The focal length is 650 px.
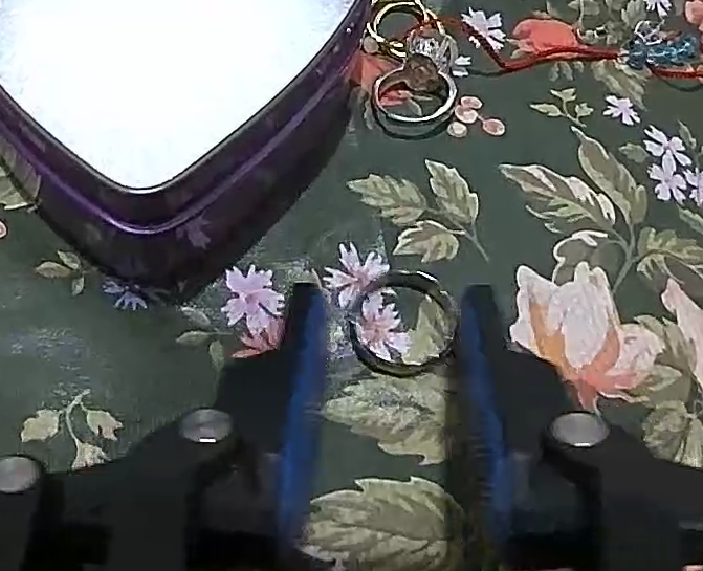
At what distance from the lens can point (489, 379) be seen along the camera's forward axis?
3.68 inches

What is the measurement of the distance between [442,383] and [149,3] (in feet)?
0.337

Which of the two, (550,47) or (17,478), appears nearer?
(17,478)

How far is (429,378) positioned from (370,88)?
7.7 centimetres

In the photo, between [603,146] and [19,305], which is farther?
[603,146]

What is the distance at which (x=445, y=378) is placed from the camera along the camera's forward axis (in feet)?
0.416

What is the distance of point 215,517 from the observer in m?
0.076

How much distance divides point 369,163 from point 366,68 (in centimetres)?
3.1

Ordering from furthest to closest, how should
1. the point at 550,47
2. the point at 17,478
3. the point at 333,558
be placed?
the point at 550,47
the point at 333,558
the point at 17,478

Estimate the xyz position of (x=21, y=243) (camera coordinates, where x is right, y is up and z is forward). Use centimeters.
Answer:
(-6.8, 0.6, 12.0)

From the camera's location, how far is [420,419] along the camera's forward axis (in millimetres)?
121

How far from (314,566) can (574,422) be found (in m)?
0.051

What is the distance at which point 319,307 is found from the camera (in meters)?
0.118

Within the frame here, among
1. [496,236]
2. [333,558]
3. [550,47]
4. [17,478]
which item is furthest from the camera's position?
[550,47]

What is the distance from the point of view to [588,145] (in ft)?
0.521

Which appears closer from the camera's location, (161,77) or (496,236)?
(161,77)

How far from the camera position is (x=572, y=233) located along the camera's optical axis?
146 mm

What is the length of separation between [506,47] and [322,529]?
143mm

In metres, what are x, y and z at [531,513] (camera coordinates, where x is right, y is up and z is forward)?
(0.021, -0.029, 0.073)

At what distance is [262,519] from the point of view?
77 mm

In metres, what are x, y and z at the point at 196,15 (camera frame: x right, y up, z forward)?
(-0.034, 0.057, 0.128)

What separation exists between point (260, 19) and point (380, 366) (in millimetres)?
75

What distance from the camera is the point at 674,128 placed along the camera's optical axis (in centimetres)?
16.7
